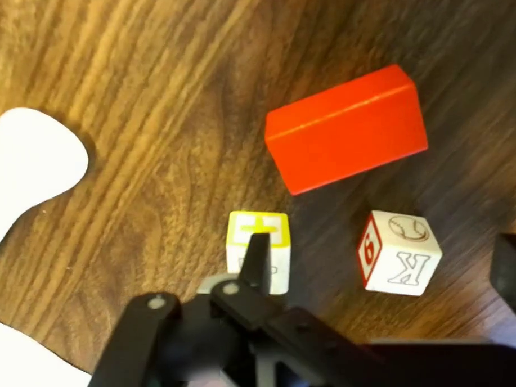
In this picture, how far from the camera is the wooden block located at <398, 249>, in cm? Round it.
Around 19 centimetres.

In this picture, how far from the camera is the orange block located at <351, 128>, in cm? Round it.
Around 16 centimetres.

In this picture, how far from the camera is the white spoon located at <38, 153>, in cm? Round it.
Around 18 centimetres.

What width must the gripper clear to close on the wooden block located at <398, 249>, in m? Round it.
I'd say 0.04 metres.

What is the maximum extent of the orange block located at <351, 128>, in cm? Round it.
I'd say 6 centimetres.

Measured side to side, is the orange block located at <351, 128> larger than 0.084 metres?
No

